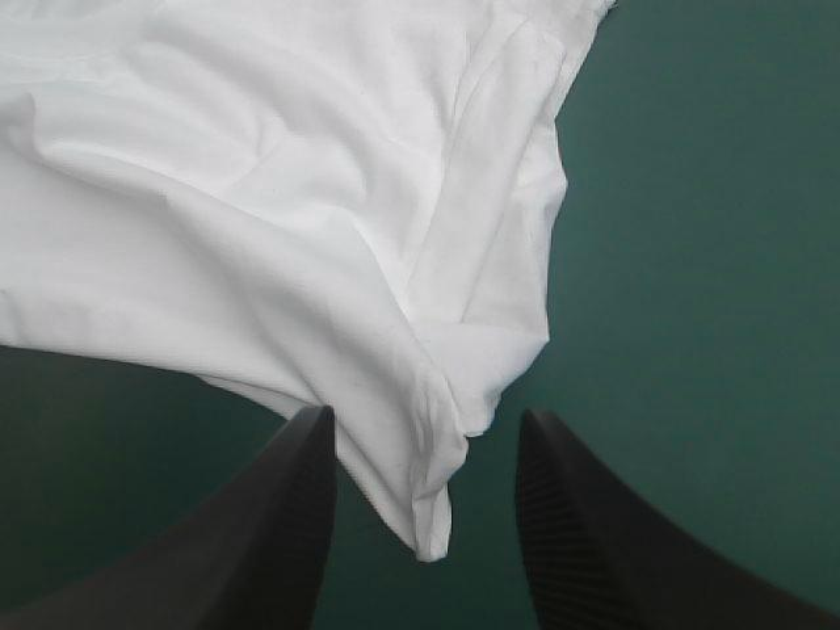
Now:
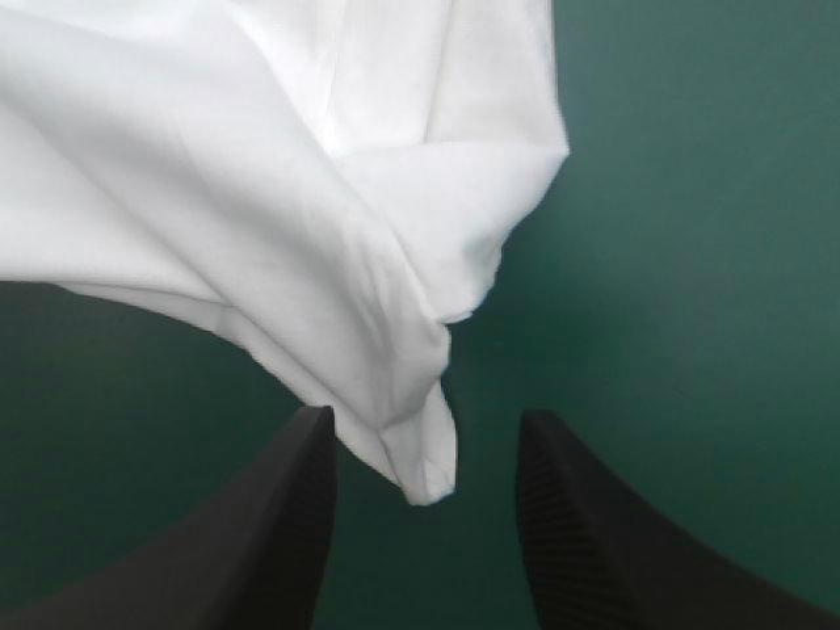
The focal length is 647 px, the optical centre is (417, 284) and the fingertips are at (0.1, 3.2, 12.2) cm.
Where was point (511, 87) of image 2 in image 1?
[519, 296]
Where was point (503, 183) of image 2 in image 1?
[509, 355]
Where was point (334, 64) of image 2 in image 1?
[413, 265]
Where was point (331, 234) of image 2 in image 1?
[408, 372]
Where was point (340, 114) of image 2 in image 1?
[414, 296]
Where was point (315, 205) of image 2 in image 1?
[401, 354]
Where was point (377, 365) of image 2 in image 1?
[416, 458]
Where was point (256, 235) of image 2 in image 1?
[355, 365]
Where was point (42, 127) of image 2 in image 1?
[230, 278]
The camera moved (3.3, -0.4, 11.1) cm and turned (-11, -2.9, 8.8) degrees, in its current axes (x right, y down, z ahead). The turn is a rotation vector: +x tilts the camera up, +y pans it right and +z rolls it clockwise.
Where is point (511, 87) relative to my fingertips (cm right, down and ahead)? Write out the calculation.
Same point in image 1: (519, 296)
Lens distortion: small
Without the rotation = (519, 296) rotated by (11, 2.9, -8.8) degrees = (546, 152)
Parallax in y = 152 - 87 = 65 px
Pixels from centre = 152 - 284 = -132 px
Depth = (focal length * move down - pixels from centre * move ahead) / parallax = (647 * (-0.4) - (-132) * 11.1) / 65 = (-258.8 - (-1465.2)) / 65 = 1206.4 / 65 = 18.6 cm
Right of the camera = (x - centre x) * depth / focal length = (511 - 417) * 18.6 / 647 = 2.7 cm
Down from the camera = (y - centre y) * depth / focal length = (87 - 284) * 18.6 / 647 = -5.7 cm
Offset = (right, down, depth) - fingertips = (2.7, -5.7, 18.6) - (0.1, 3.2, 12.2) = (2.6, -8.9, 6.4) cm
Between the fingers? no
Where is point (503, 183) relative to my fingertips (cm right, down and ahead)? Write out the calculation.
Same point in image 1: (509, 355)
Lens distortion: small
Without the rotation = (509, 355) rotated by (11, 2.9, -8.8) degrees = (543, 213)
Parallax in x = 543 - 503 = 40 px
Pixels from centre = 543 - 417 = 126 px
Depth = (focal length * move right - pixels from centre * move ahead) / parallax = (647 * 3.3 - 126 * 11.1) / 40 = (2135.1 - 1398.6) / 40 = 736.5 / 40 = 18.4 cm
Right of the camera = (x - centre x) * depth / focal length = (503 - 417) * 18.4 / 647 = 2.4 cm
Down from the camera = (y - centre y) * depth / focal length = (183 - 284) * 18.4 / 647 = -2.9 cm
Offset = (right, down, depth) - fingertips = (2.4, -2.9, 18.4) - (0.1, 3.2, 12.2) = (2.3, -6.1, 6.2) cm
Between the fingers? no
